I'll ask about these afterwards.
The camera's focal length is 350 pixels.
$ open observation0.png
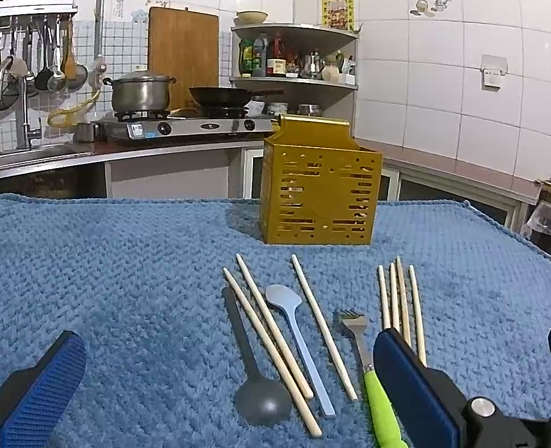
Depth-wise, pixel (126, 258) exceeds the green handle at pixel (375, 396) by 168 mm.
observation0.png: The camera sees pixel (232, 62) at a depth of 1945 mm.
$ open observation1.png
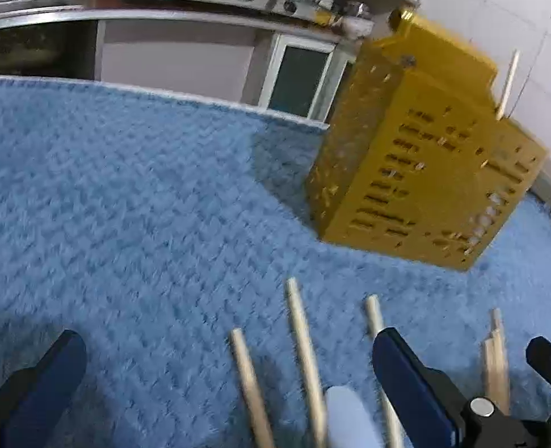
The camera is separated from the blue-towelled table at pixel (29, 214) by 173 mm.
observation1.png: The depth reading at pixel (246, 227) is 227 mm.
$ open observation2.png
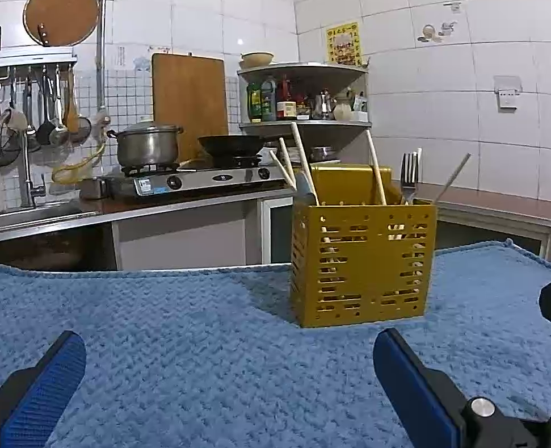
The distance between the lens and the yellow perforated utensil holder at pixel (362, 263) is 355 mm.
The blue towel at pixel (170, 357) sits 296 mm from the camera.
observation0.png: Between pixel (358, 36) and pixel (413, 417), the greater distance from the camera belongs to pixel (358, 36).
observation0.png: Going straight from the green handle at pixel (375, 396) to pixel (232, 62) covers 2068 mm.
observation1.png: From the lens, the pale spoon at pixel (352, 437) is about 138 mm away.
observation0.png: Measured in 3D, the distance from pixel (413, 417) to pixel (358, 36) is 2184 mm.
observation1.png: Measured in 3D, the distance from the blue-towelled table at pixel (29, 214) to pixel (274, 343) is 162 mm.
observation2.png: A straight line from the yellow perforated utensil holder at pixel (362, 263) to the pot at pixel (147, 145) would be 1090 mm long.
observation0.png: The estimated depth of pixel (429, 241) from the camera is 522 mm.
